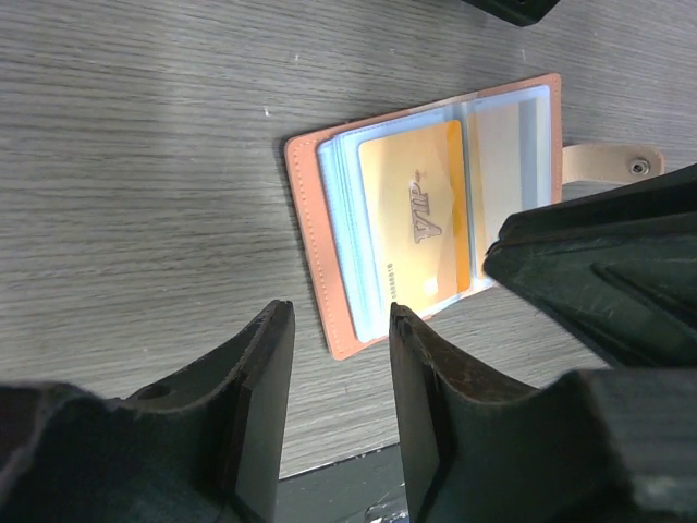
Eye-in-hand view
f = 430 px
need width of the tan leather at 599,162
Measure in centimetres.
Approx. 2.1 cm

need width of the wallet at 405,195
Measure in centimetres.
Approx. 9.7 cm

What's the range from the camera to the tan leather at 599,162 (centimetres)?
Approx. 24.1 cm

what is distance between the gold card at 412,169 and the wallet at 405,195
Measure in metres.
Approx. 0.012 m

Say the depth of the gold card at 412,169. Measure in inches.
Approx. 7.4 in

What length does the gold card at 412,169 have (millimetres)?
Approx. 84 mm

